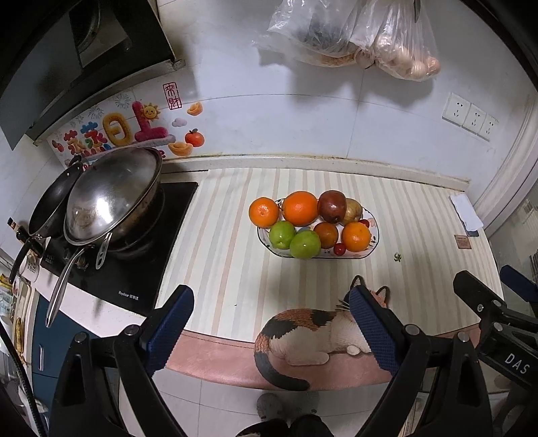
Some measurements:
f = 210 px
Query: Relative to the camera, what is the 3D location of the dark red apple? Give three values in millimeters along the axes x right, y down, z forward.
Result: (118, -40, 385)
